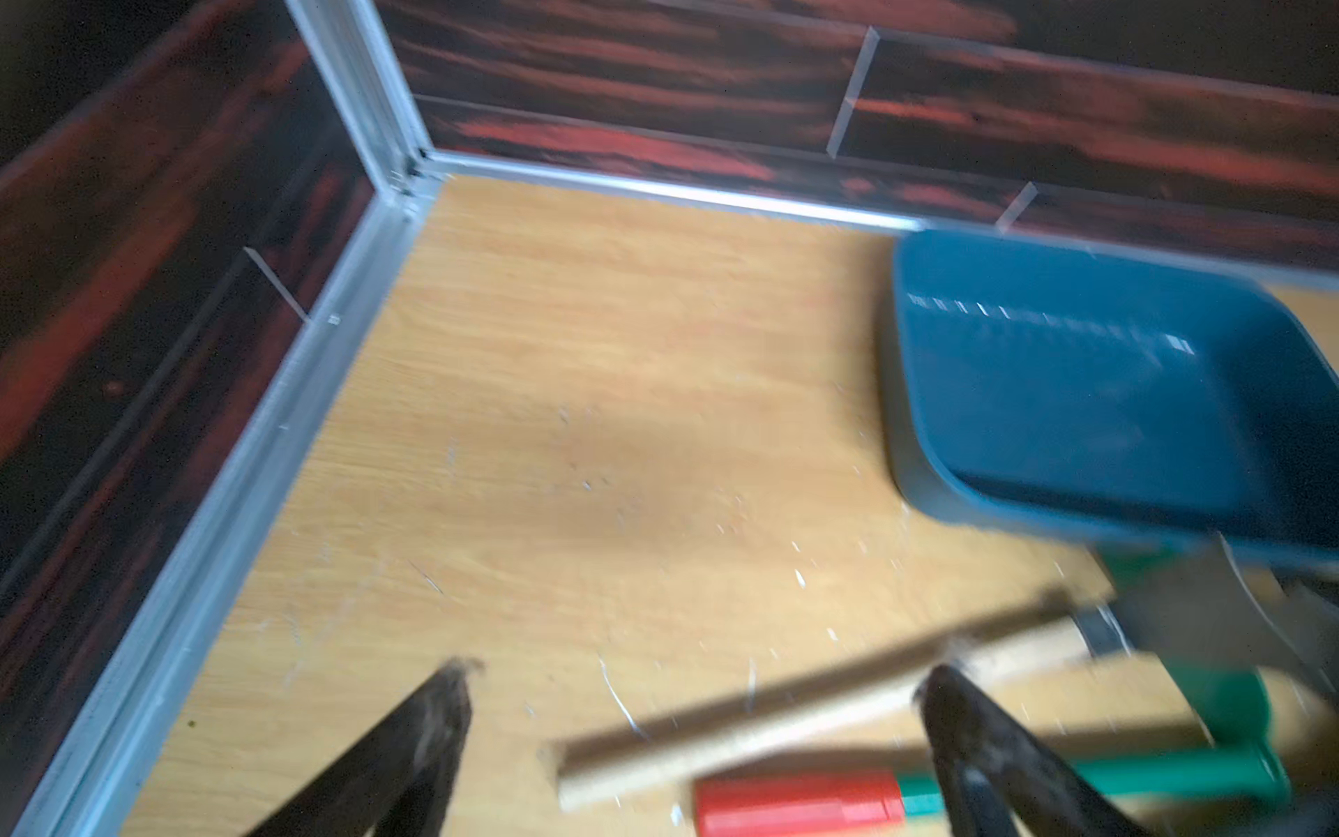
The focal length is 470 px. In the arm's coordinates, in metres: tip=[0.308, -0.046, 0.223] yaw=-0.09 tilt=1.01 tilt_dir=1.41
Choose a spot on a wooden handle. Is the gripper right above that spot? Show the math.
Wooden handle: pixel (671, 759)
Going straight down, the gripper lands at: (639, 707)
Gap right in the picture ≈ 0.019 m
Gap up in the picture ≈ -0.024 m
Picture right, in the arm's axes = (cos(yaw), sin(yaw)) = (cos(-0.09), sin(-0.09)) = (0.996, -0.090)
Picture up, in the arm's axes = (-sin(yaw), cos(yaw)) = (0.090, 0.996)
Move = gap right * picture right + gap up * picture up = 0.019 * (0.996, -0.090) + (-0.024) * (0.090, 0.996) = (0.017, -0.026) m
Target = tip + move = (0.308, -0.046) + (0.017, -0.026) = (0.325, -0.072) m
Length of the move = sqrt(0.017^2 + (-0.026)^2) = 0.031 m
Lined up (within 0.02 m)? 0.031 >= 0.02, so no
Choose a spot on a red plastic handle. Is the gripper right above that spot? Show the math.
Red plastic handle: pixel (783, 806)
Going straight down, the gripper lands at: (639, 707)
Gap right in the picture ≈ 0.080 m
Gap up in the picture ≈ -0.045 m
Picture right, in the arm's axes = (cos(yaw), sin(yaw)) = (cos(-0.09), sin(-0.09)) = (0.996, -0.090)
Picture up, in the arm's axes = (-sin(yaw), cos(yaw)) = (0.090, 0.996)
Move = gap right * picture right + gap up * picture up = 0.080 * (0.996, -0.090) + (-0.045) * (0.090, 0.996) = (0.076, -0.052) m
Target = tip + move = (0.308, -0.046) + (0.076, -0.052) = (0.384, -0.098) m
Length of the move = sqrt(0.076^2 + (-0.052)^2) = 0.092 m
Lined up (within 0.02 m)? 0.092 >= 0.02, so no
